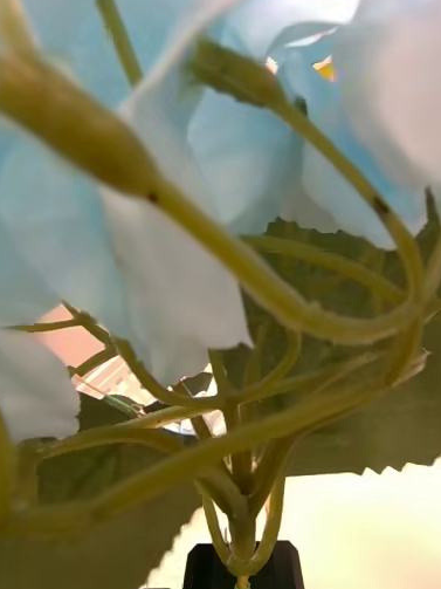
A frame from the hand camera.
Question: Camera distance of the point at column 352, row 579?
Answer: 37.7 cm

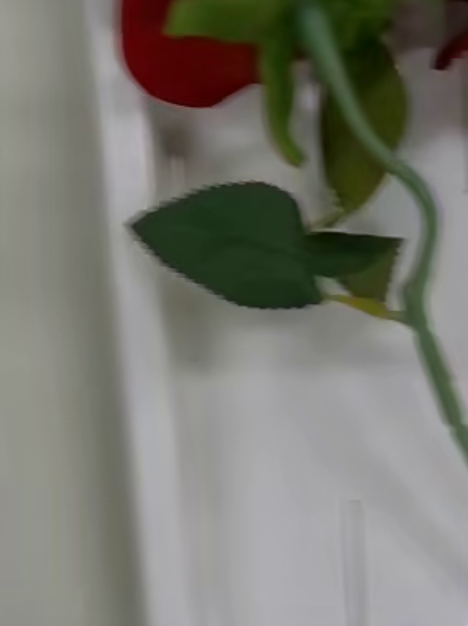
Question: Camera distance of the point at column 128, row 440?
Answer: 21.9 cm

